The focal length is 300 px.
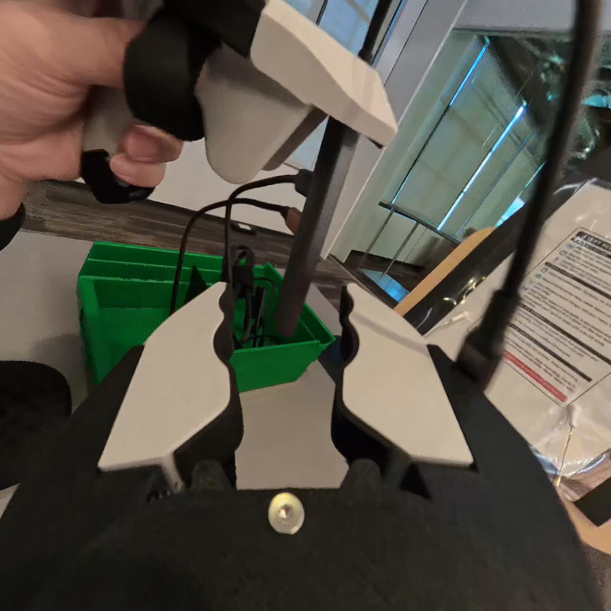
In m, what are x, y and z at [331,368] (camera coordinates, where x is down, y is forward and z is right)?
(0.115, 0.566, 0.045)

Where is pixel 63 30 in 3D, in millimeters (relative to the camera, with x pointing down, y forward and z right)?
(-91, 95, -80)

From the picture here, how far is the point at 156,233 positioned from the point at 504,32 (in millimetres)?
3226

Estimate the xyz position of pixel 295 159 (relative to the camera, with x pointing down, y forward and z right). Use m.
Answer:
(-1.570, 3.229, -0.123)

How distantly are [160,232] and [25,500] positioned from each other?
254.2 cm

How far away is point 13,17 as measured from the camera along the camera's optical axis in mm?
92

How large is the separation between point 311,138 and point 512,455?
142.40 inches

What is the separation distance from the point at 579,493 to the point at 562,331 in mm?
166

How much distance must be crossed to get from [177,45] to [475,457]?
0.441 ft

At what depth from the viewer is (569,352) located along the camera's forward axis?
0.360 meters

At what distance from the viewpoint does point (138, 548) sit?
0.149ft

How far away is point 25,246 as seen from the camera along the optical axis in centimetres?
45.2

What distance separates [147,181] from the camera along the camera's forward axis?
14.8cm

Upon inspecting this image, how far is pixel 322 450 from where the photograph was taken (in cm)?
40.5

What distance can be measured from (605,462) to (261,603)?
0.425m

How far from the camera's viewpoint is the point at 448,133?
420.2cm

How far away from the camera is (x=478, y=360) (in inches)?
2.80

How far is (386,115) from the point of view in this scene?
10.5 cm
